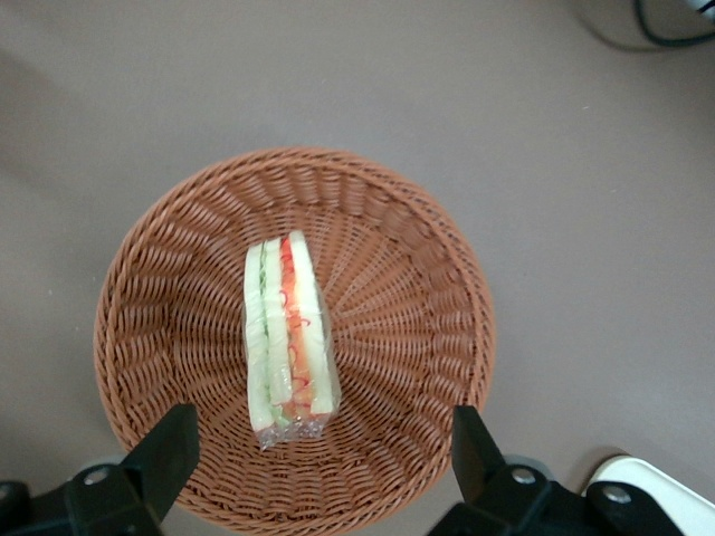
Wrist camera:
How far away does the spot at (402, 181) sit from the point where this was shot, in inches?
About 12.5 inches from the camera.

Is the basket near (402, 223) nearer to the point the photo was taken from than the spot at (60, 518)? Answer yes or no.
No

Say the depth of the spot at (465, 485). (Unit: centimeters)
Estimated at 12.7 centimeters.

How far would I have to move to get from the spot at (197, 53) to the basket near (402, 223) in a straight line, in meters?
Roughly 0.220 meters in a straight line.

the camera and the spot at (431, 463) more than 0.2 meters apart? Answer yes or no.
Yes

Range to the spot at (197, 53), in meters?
0.354 meters, roughly.

